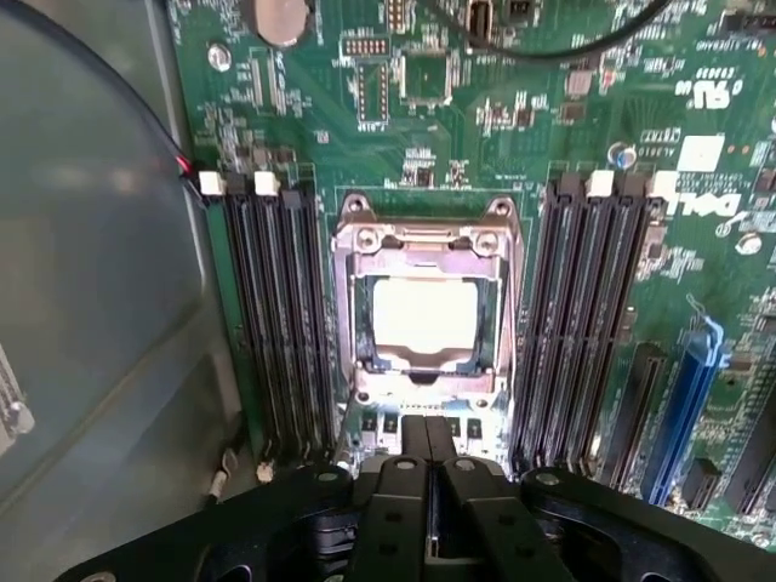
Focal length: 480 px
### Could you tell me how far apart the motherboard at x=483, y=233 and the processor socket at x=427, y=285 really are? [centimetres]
approx. 3.0 cm

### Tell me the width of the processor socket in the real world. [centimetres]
approx. 7.5 cm

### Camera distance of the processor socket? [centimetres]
approx. 19.3 cm

